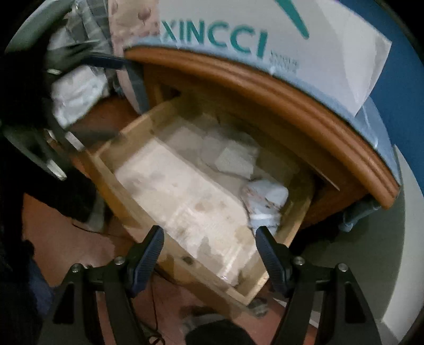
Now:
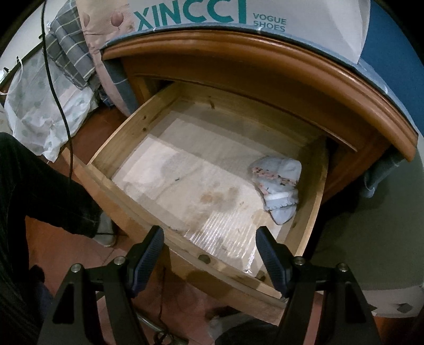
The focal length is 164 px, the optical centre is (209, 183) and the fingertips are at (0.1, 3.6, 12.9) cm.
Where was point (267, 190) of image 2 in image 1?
[253, 209]
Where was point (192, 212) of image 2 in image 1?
[184, 218]
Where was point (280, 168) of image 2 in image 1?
[268, 192]
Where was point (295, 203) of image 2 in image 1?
[276, 225]
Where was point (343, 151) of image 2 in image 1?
[328, 188]
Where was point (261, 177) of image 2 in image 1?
[250, 197]
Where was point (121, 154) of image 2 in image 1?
[126, 151]
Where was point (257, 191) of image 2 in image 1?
[244, 209]
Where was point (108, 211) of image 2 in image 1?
[111, 205]
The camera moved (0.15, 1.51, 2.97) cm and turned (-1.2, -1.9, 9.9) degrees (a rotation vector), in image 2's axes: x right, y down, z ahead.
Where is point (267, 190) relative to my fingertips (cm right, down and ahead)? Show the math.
In image 1: (253, 209)
Lens distortion: small
Corrected for the turn = (253, 209) rotated by (1.2, 1.9, -9.9) degrees = (262, 197)
Parallax in y = 197 - 190 = 7 px, too small to triangulate
Depth ~ 24.4 cm
Right of the camera ~ 9.1 cm
Down from the camera ~ 1.1 cm
From the fingertips = (right, down, depth) - fingertips = (9.1, 1.1, 24.4) - (0.1, 3.6, 12.9) = (9.0, -2.5, 11.5) cm
Is that point where the fingertips would close? no
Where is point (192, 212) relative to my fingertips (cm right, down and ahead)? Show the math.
In image 1: (184, 218)
Lens distortion: small
Corrected for the turn = (184, 218) rotated by (1.2, 1.9, -9.9) degrees = (196, 218)
Parallax in y = 218 - 212 = 6 px, too small to triangulate
Depth ~ 26.2 cm
Right of the camera ~ -2.8 cm
Down from the camera ~ 4.8 cm
From the fingertips = (right, down, depth) - fingertips = (-2.8, 4.8, 26.2) - (0.1, 3.6, 12.9) = (-2.9, 1.2, 13.3) cm
Is that point where the fingertips would close? no
